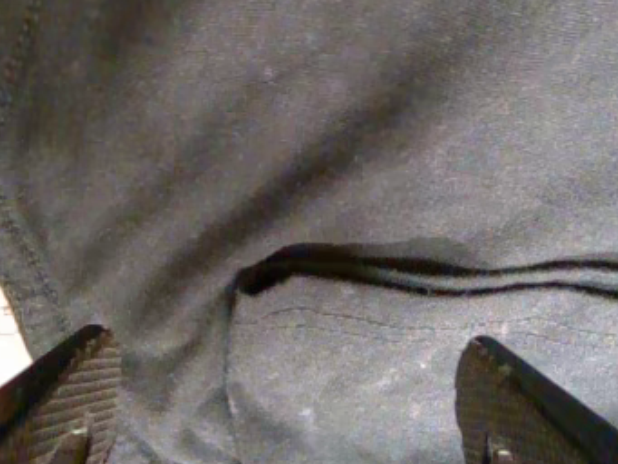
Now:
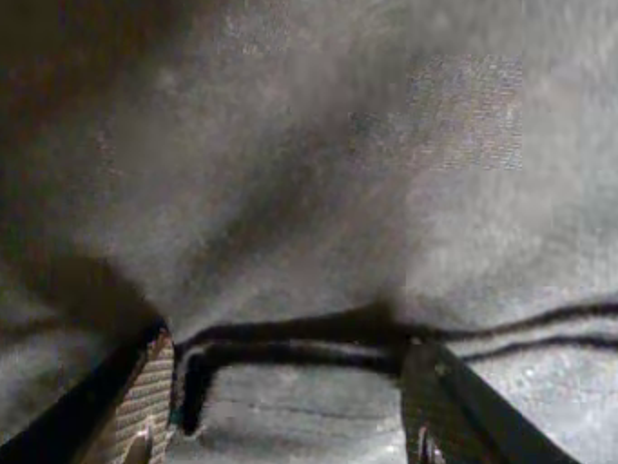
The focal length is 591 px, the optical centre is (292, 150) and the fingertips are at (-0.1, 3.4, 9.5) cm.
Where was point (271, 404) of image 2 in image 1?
[331, 311]
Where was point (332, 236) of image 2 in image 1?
[376, 188]
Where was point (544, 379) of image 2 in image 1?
[547, 317]
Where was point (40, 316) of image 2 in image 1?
[173, 229]
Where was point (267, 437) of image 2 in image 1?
[325, 336]
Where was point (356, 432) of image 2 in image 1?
[393, 336]
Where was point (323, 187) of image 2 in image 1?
[369, 151]
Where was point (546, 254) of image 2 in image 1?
[544, 214]
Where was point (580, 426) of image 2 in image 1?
[585, 367]
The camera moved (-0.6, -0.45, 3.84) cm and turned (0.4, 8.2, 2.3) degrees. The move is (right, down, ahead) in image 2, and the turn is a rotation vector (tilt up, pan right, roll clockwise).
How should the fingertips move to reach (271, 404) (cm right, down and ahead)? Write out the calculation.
Match in image 1: (331, 311)
Lens distortion: small
With the camera's turn undone = (331, 311) rotated by (-0.4, -8.2, -2.3) degrees = (253, 315)
Disparity in y = 315 − 404 = -89 px
Pixels from centre = 315 − 150 = 165 px
Depth = (focal length × move down − pixels from centre × move ahead) / disparity = (591 × (-0.45) − 165 × 3.84) / (-89) = (-265.95 − 633.6) / (-89) = -899.55 / (-89) = 10.1 cm
Right of the camera = (x − centre x) × depth / focal length = (271 − 292) × 10.1 / 591 = -0.4 cm
Down from the camera = (y − centre y) × depth / focal length = (404 − 150) × 10.1 / 591 = 4.3 cm
Offset = (right, down, depth) − fingertips = (-0.4, 4.3, 10.1) − (-0.1, 3.4, 9.5) = (-0.3, 0.9, 0.6) cm
If I closed now, would that point be between the fingertips? maybe
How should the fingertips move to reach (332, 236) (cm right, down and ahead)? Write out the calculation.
Match in image 1: (376, 188)
Lens distortion: small
With the camera's turn undone = (376, 188) rotated by (-0.4, -8.2, -2.3) degrees = (292, 190)
Disparity in y = 190 − 236 = -46 px
Pixels from centre = 190 − 150 = 40 px
Depth = (focal length × move down − pixels from centre × move ahead) / disparity = (591 × (-0.45) − 40 × 3.84) / (-46) = (-265.95 − 153.6) / (-46) = -419.55 / (-46) = 9.1 cm
Right of the camera = (x − centre x) × depth / focal length = (332 − 292) × 9.1 / 591 = 0.6 cm
Down from the camera = (y − centre y) × depth / focal length = (236 − 150) × 9.1 / 591 = 1.3 cm
Offset = (right, down, depth) − fingertips = (0.6, 1.3, 9.1) − (-0.1, 3.4, 9.5) = (0.7, -2.1, -0.4) cm
If I closed now, would that point be between the fingertips? no
